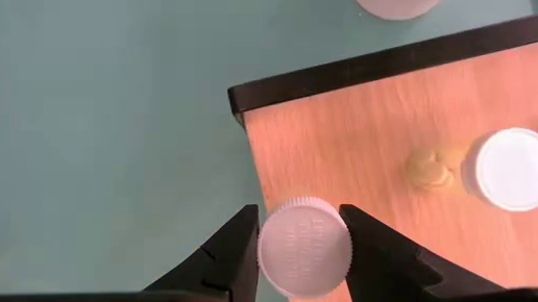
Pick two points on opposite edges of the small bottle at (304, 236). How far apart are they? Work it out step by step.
Physical span ≈ 2.7 cm
Edges: (304, 197), (304, 297)
Span in pixels = 297 − 197 = 100 px
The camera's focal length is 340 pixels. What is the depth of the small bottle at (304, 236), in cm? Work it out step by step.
Distance from the camera = focal length × physical span / span in pixels = 340 × 2.7 / 100 = 9.2 cm
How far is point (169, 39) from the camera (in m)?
0.314
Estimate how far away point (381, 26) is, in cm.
31.2
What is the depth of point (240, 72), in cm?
31.3
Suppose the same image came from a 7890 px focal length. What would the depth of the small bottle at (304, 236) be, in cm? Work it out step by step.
Distance from the camera = focal length × physical span / span in pixels = 7890 × 2.7 / 100 = 213.0 cm
